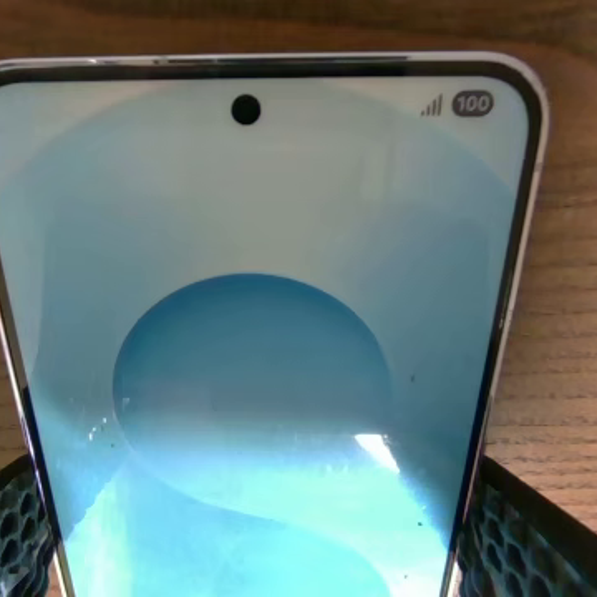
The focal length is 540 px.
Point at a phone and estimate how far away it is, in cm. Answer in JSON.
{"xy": [252, 213], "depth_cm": 6.9}
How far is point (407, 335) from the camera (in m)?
0.076
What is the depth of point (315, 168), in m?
0.067
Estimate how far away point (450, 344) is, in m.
0.076
